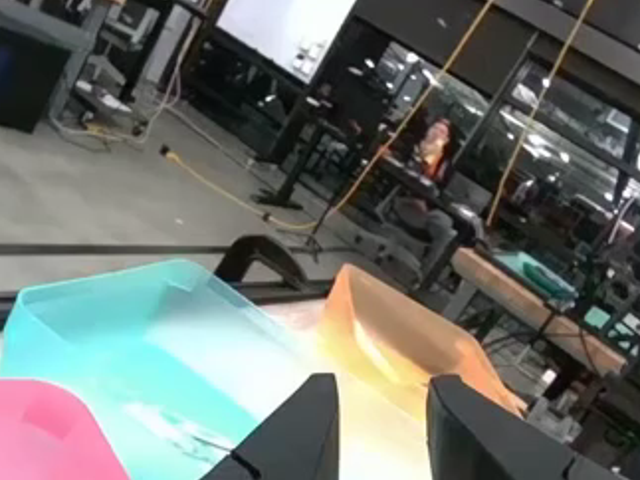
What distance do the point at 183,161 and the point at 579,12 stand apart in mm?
3067

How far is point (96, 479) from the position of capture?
0.247 meters

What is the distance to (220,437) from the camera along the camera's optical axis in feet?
1.337

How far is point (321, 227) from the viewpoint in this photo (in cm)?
493.7

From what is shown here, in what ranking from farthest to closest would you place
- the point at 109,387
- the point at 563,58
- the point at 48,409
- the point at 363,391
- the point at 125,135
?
the point at 563,58 → the point at 125,135 → the point at 363,391 → the point at 109,387 → the point at 48,409

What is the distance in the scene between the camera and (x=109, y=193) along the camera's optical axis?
10.792ft

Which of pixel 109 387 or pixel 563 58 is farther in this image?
pixel 563 58

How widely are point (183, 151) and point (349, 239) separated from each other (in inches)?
55.07

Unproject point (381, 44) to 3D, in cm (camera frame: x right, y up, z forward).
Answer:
(48.5, 153.0, 520.1)

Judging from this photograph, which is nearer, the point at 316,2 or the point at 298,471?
the point at 298,471

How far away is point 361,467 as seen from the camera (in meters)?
0.453

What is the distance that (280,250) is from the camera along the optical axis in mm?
740

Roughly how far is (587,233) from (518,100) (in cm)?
113.3

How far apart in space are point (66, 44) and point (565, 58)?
11.373 feet

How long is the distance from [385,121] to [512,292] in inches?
99.84

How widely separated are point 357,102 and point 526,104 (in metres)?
1.425

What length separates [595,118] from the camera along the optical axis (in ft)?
15.638

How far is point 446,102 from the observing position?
4.995 meters

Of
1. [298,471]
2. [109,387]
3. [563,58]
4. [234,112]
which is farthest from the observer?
[234,112]

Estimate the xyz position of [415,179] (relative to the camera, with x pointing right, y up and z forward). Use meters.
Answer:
(0.625, 0.391, 4.274)

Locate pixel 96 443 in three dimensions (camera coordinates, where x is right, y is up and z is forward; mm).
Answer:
(-90, -82, 253)

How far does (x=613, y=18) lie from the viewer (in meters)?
4.715
